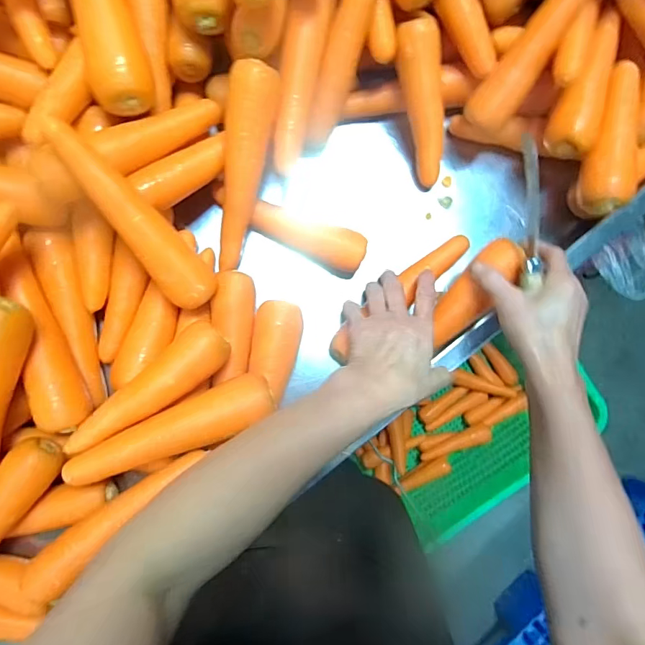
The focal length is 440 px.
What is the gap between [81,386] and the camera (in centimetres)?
42.4

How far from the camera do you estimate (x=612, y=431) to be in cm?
135.8

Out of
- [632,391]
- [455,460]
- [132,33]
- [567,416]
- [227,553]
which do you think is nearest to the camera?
[227,553]

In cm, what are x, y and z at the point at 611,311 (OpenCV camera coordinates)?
(86.5, -3.1, 133.1)

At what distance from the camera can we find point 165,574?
257 millimetres

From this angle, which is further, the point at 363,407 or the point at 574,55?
the point at 574,55

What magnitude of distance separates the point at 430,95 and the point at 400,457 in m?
0.935

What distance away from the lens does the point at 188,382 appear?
0.402m

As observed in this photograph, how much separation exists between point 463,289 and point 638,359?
4.050ft

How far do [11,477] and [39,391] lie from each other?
8.1 centimetres

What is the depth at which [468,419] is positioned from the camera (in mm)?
1253

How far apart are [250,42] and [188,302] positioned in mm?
236

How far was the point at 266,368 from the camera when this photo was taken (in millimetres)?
444

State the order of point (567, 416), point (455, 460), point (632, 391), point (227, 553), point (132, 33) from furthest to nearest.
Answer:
point (632, 391)
point (455, 460)
point (132, 33)
point (567, 416)
point (227, 553)

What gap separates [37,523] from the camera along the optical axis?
16.18 inches

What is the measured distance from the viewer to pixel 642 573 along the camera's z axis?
306 millimetres

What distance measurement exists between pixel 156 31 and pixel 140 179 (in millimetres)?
138

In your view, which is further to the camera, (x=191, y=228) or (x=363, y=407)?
(x=191, y=228)

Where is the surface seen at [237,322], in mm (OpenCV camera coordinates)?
(-88, 1, 457)

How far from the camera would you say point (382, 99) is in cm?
49.4

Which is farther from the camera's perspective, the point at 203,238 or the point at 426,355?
the point at 203,238

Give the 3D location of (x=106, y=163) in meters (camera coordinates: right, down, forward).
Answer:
(-0.174, -0.127, 0.356)

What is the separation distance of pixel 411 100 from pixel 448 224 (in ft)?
0.444
